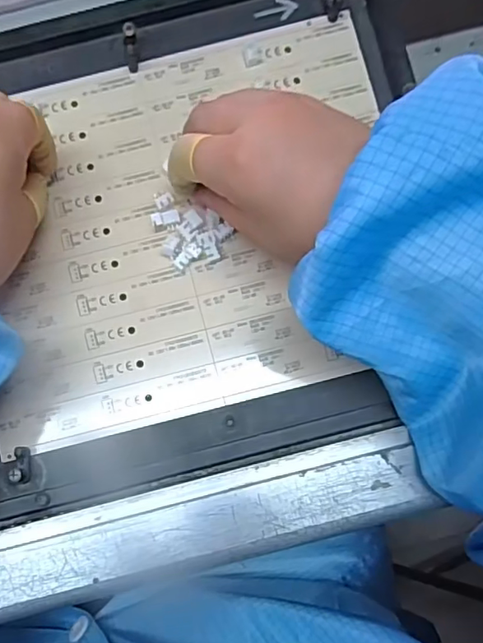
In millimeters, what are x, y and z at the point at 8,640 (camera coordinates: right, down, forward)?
(-216, 296, 427)

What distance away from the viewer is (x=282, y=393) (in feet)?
1.01

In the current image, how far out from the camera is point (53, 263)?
312 mm

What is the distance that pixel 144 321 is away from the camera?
309 millimetres

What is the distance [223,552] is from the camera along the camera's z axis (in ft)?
0.89

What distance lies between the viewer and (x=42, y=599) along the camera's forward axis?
25.4 cm

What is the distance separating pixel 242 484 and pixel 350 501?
59mm

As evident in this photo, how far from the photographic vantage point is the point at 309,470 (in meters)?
0.29

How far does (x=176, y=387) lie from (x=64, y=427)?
0.223 ft

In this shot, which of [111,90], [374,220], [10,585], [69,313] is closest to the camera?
[374,220]

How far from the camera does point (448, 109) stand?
0.738 ft

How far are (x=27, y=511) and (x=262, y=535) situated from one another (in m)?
0.13

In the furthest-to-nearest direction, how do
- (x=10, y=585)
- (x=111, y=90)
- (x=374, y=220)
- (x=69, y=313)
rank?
1. (x=111, y=90)
2. (x=69, y=313)
3. (x=10, y=585)
4. (x=374, y=220)

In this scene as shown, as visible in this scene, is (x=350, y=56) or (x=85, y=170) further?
(x=350, y=56)

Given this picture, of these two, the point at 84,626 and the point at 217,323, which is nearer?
the point at 217,323

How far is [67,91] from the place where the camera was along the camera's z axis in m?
0.34

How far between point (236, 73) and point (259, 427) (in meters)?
0.21

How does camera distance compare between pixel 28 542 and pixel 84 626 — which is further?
pixel 84 626

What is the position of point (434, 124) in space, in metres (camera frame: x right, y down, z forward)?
(0.068, -0.068, 0.222)

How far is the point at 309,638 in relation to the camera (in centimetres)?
28.3

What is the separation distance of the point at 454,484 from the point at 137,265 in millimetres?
208

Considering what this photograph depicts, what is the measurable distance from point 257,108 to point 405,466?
194 millimetres

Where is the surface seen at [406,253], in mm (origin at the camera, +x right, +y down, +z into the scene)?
(68, -25, 247)
